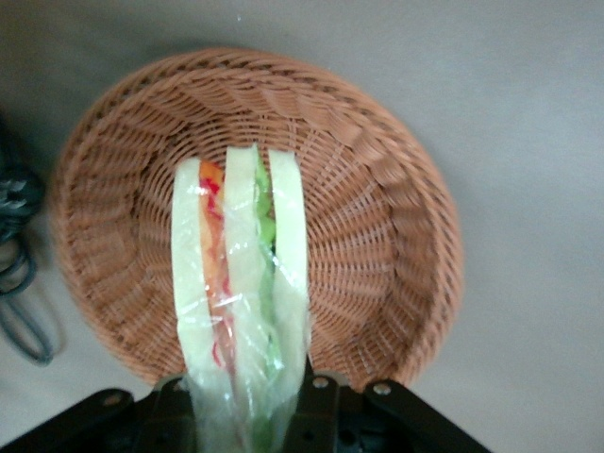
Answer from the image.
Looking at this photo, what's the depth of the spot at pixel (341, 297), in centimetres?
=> 29.6 cm.
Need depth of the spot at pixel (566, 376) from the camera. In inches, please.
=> 12.5 in.
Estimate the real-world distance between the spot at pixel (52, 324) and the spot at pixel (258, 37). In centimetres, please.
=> 35.3 cm.
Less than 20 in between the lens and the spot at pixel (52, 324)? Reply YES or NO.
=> YES.
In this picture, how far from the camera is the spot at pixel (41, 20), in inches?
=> 10.3 in.
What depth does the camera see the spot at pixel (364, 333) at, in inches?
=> 12.1 in.
